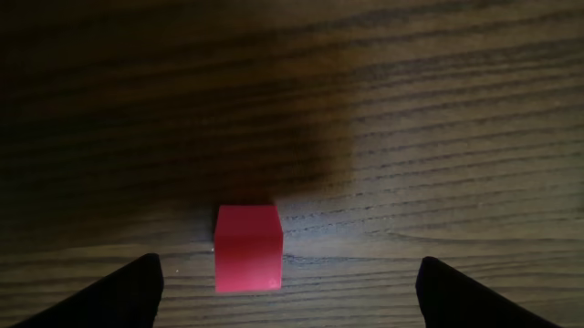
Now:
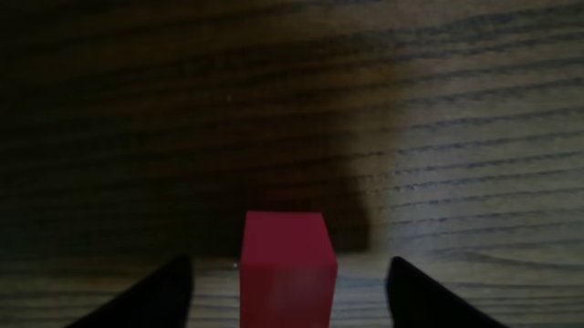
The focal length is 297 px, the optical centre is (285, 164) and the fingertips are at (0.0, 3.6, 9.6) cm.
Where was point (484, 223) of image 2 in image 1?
[398, 210]
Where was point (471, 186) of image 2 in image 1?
[384, 181]
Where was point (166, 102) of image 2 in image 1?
[160, 126]
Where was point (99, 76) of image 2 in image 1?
[112, 109]
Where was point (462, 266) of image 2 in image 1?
[387, 244]
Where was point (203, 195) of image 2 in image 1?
[188, 194]
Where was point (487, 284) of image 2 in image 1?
[409, 259]
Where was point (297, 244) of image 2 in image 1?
[257, 223]
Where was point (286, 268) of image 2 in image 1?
[248, 236]
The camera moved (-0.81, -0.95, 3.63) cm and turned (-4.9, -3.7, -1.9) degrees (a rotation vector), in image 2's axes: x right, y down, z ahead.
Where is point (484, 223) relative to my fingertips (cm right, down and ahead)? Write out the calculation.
In image 1: (398, 210)
Lens distortion: small
Without the rotation = (398, 210) rotated by (4.9, 3.7, 1.9) degrees = (418, 189)
Disparity in x = 418 - 484 = -66 px
Pixels from centre = 418 - 285 = 133 px
Depth = (focal length * move right - pixels from centre * move ahead) / disparity = (297 * (-0.81) - 133 * 3.63) / (-66) = (-240.57 - 482.79) / (-66) = -723.36 / (-66) = 11.0 cm
Right of the camera = (x - centre x) * depth / focal length = (484 - 285) * 11.0 / 297 = 7.4 cm
Down from the camera = (y - centre y) * depth / focal length = (223 - 164) * 11.0 / 297 = 2.2 cm
Offset = (right, down, depth) - fingertips = (7.4, 2.2, 11.0) - (0.0, 3.6, 9.6) = (7.4, -1.4, 1.4) cm
If I closed now, would that point be between the fingertips? no
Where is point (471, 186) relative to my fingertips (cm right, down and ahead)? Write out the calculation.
In image 1: (384, 181)
Lens distortion: small
Without the rotation = (384, 181) rotated by (4.9, 3.7, 1.9) degrees = (405, 159)
Disparity in x = 405 - 471 = -66 px
Pixels from centre = 405 - 285 = 120 px
Depth = (focal length * move right - pixels from centre * move ahead) / disparity = (297 * (-0.81) - 120 * 3.63) / (-66) = (-240.57 - 435.6) / (-66) = -676.17 / (-66) = 10.2 cm
Right of the camera = (x - centre x) * depth / focal length = (471 - 285) * 10.2 / 297 = 6.4 cm
Down from the camera = (y - centre y) * depth / focal length = (186 - 164) * 10.2 / 297 = 0.8 cm
Offset = (right, down, depth) - fingertips = (6.4, 0.8, 10.2) - (0.0, 3.6, 9.6) = (6.4, -2.8, 0.6) cm
If I closed now, would that point be between the fingertips? no
